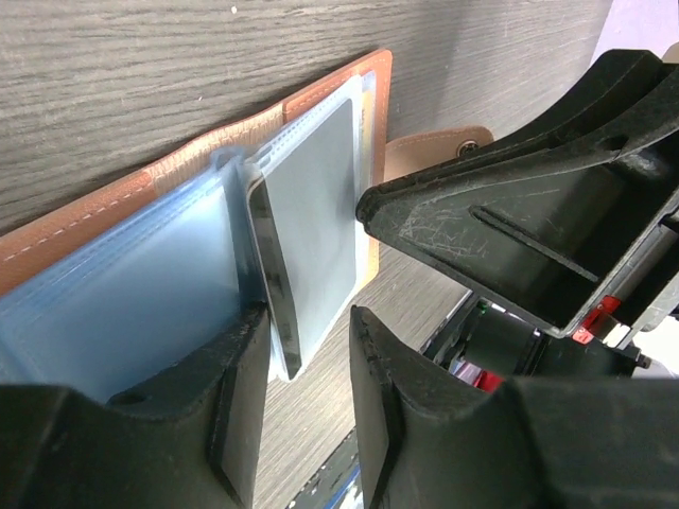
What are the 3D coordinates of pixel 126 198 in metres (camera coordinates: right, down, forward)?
(-0.044, -0.012, 0.093)

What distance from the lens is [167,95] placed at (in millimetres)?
96

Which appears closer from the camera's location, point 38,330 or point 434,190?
point 38,330

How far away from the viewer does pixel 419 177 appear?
0.542 feet

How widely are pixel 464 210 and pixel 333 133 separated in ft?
0.167

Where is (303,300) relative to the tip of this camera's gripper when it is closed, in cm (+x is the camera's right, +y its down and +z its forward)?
(-0.2, -0.3, 1.0)

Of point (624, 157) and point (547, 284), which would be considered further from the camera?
point (547, 284)

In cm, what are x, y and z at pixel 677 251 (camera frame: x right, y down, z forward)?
(11.2, -0.1, 15.7)

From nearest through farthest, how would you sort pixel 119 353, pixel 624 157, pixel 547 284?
1. pixel 119 353
2. pixel 624 157
3. pixel 547 284

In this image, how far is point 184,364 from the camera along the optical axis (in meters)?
0.092

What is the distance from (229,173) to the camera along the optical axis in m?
0.111

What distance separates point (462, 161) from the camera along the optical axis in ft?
0.558

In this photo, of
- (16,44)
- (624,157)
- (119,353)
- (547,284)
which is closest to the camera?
(16,44)

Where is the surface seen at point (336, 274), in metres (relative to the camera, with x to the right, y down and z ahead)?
(-0.001, 0.007, 0.176)

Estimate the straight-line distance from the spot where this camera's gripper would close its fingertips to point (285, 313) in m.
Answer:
0.008

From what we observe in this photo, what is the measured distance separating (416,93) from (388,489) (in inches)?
6.56

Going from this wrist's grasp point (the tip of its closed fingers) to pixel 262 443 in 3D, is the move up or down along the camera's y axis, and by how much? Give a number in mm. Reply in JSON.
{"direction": "down", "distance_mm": 65}

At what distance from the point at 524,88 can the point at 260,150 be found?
0.301 metres

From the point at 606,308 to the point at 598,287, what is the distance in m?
0.013

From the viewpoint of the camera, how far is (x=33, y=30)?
2.79 inches

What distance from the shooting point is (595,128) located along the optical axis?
172 millimetres

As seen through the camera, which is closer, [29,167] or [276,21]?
[29,167]

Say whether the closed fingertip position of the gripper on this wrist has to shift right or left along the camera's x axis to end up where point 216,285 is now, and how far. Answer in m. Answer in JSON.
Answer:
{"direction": "left", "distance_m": 0.022}

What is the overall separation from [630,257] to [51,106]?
0.168 m

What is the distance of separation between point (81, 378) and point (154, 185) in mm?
43

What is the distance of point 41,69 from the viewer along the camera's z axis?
0.242ft

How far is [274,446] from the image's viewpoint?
0.698ft
